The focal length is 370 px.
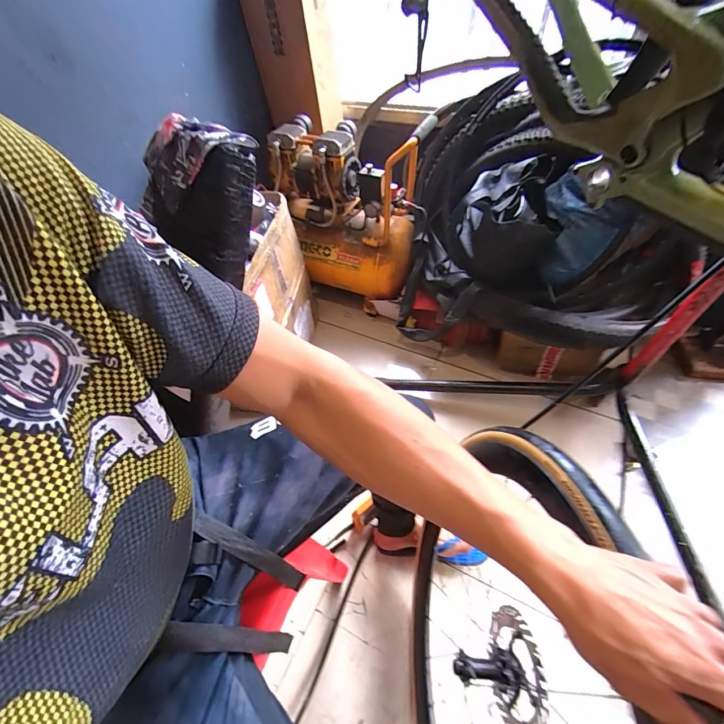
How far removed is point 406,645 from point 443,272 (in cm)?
94.4

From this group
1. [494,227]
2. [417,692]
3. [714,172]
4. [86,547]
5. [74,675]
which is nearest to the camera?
[86,547]

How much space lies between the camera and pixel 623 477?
0.994m

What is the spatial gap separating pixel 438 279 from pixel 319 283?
501mm

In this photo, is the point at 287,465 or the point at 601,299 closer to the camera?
the point at 287,465

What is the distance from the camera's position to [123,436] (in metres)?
0.240

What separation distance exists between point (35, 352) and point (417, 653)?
869mm

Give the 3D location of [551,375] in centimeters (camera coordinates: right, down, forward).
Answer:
(61.4, 4.3, 118.6)

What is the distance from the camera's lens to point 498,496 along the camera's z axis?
0.920 ft

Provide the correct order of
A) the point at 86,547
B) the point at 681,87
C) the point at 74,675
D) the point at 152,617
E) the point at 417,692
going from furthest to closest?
the point at 417,692, the point at 681,87, the point at 152,617, the point at 74,675, the point at 86,547

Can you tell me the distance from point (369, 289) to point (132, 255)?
3.718ft

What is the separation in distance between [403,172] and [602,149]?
643 mm

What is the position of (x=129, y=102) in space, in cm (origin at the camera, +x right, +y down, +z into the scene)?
(-67.8, -75.8, 106.7)

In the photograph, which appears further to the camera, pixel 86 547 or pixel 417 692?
pixel 417 692

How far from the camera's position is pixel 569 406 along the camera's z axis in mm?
1162

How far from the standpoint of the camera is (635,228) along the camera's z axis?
91.5 cm

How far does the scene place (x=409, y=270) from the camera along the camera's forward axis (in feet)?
3.965

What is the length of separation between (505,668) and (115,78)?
5.331 ft

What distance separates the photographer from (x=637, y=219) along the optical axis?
2.940 feet

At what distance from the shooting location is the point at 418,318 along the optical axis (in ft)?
4.161

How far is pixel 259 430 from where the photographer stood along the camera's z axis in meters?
0.524

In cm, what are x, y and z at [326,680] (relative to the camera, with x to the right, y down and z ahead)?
(-7.5, 66.8, 76.5)

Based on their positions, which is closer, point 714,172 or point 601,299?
point 714,172
